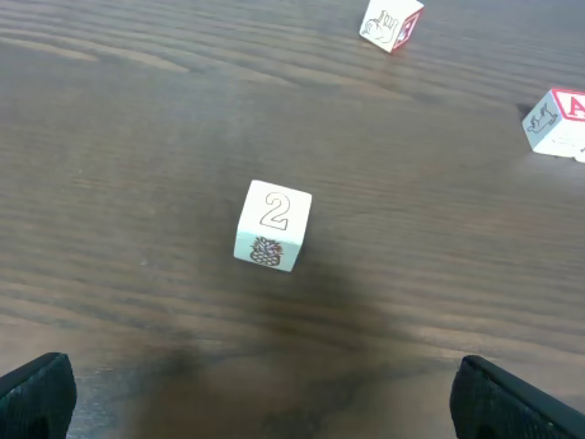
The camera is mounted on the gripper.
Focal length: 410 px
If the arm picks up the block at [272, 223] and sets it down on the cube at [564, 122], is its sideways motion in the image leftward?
no

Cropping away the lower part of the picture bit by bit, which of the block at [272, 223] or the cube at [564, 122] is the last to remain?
the cube

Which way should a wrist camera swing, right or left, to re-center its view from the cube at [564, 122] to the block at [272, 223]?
left

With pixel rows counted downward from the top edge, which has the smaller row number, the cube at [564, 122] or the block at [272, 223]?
the cube

